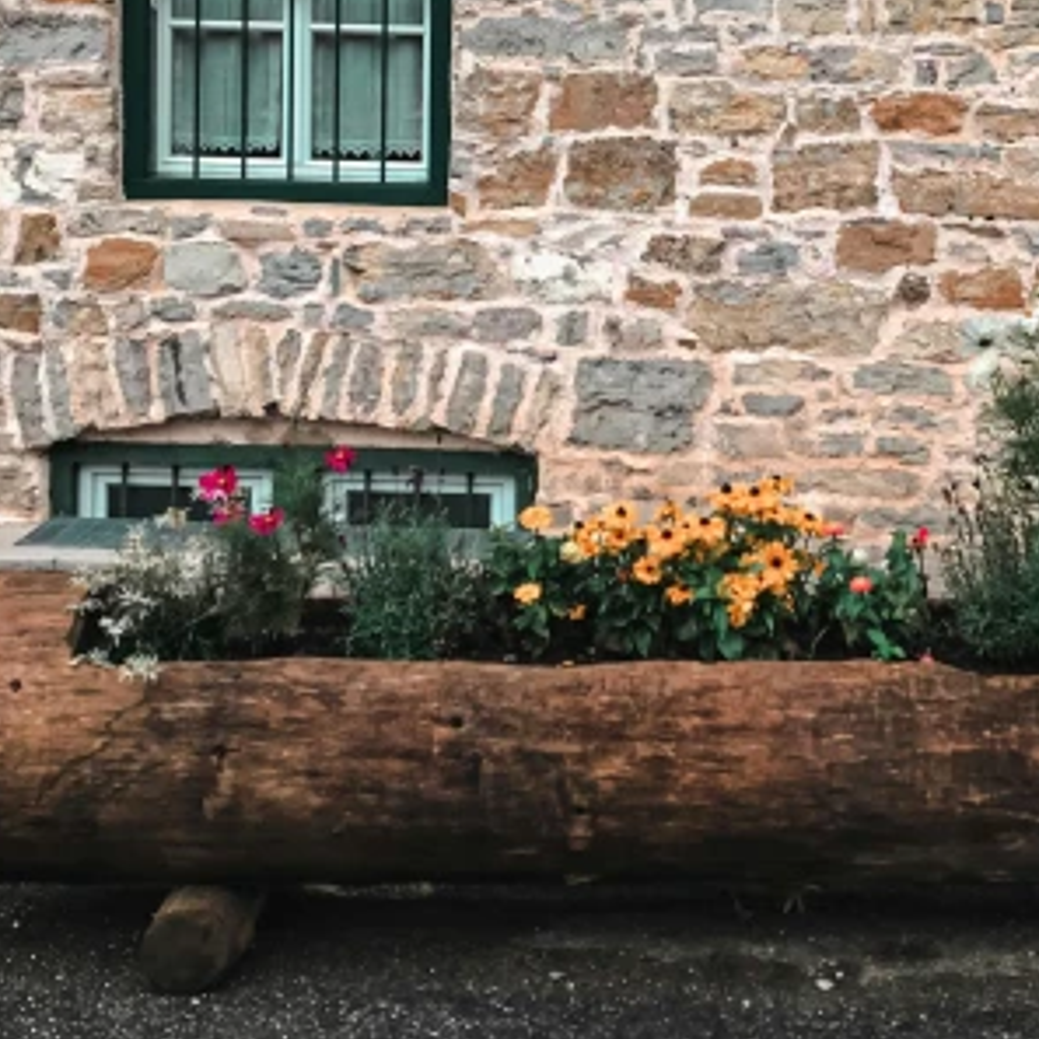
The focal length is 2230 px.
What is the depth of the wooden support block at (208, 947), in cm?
407.8
